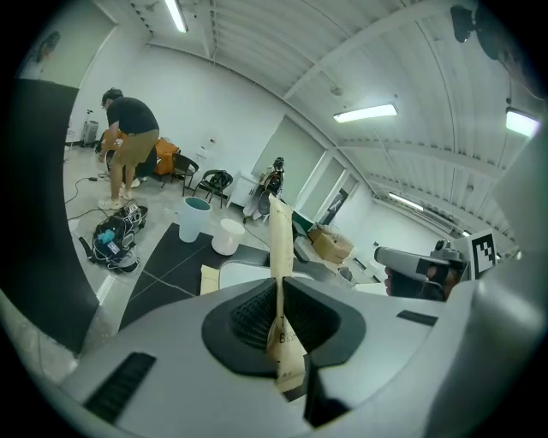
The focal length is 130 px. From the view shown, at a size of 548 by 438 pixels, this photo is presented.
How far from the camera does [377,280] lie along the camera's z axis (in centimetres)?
376.7

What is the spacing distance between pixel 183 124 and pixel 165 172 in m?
1.09

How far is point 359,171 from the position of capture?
3633mm

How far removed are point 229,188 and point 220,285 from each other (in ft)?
9.74

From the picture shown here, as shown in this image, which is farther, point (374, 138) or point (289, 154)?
point (289, 154)

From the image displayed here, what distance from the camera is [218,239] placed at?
364mm

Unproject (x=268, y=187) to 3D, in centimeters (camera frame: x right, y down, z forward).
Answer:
(-14.5, -58.4, 250.4)

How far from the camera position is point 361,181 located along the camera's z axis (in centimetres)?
408.2

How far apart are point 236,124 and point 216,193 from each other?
5.345 ft

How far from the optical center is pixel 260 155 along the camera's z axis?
2.87 m

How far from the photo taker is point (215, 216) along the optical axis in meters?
2.09

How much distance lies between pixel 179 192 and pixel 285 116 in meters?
2.88

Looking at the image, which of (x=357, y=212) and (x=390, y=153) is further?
(x=357, y=212)

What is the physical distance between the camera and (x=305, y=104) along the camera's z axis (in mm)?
2371

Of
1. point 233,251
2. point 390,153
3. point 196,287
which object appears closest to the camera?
point 196,287

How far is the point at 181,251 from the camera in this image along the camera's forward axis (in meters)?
0.30

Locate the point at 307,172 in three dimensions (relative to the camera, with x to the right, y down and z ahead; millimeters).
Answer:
(917, -1293, 3537)
